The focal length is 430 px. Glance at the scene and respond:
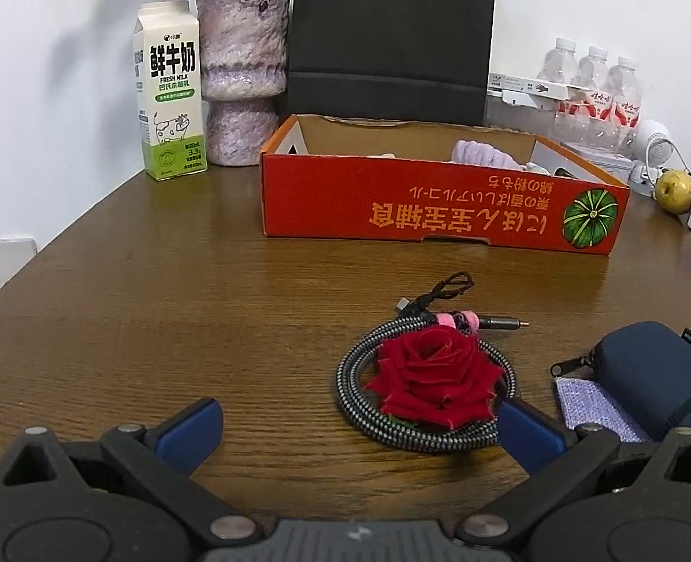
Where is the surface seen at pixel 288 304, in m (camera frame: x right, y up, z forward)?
(-0.036, -0.015, 0.270)

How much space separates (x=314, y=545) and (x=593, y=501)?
47 millimetres

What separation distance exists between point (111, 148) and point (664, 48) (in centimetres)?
99.3

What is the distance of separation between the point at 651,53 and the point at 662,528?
2.687 ft

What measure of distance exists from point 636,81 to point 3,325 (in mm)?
861

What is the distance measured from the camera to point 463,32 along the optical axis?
458 millimetres

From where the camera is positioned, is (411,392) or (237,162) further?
(237,162)

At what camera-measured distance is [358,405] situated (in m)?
0.18

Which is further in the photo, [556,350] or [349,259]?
[349,259]

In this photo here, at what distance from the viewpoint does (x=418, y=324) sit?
0.735ft

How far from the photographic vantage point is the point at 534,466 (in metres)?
0.10

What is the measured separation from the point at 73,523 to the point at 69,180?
80.1 centimetres

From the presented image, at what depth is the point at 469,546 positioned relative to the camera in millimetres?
55

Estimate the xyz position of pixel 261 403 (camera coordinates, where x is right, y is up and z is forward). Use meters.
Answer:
(-0.040, -0.058, 0.196)

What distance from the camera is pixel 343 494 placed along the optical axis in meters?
0.15

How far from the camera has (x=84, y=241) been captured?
0.35m

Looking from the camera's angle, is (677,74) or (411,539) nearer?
(411,539)

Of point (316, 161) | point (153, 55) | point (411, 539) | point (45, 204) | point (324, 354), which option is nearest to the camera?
point (411, 539)

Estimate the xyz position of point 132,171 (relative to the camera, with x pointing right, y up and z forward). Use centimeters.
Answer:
(-36.7, 19.0, 66.1)

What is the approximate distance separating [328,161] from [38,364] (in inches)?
9.67

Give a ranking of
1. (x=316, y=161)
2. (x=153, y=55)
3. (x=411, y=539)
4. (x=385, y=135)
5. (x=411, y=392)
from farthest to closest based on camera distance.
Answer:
(x=385, y=135) → (x=153, y=55) → (x=316, y=161) → (x=411, y=392) → (x=411, y=539)

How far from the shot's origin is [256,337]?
0.24 m

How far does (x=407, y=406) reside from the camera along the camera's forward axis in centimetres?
17.2
